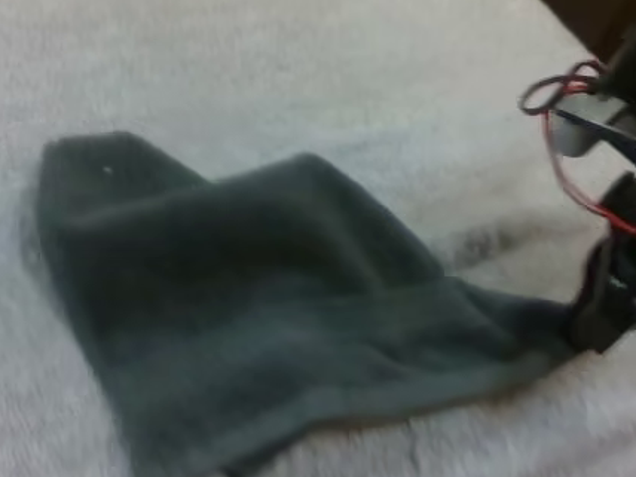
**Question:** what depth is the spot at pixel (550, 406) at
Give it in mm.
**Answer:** Its depth is about 475 mm.

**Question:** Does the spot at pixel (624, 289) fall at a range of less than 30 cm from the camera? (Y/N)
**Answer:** N

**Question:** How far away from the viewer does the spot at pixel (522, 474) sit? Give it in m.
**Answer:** Depth: 0.443 m.

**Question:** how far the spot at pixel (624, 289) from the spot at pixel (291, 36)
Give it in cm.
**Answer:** About 31.2 cm apart.

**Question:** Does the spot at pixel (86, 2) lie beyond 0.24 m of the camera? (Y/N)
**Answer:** Y

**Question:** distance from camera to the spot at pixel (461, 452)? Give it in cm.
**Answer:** The spot at pixel (461, 452) sits about 44.3 cm away.

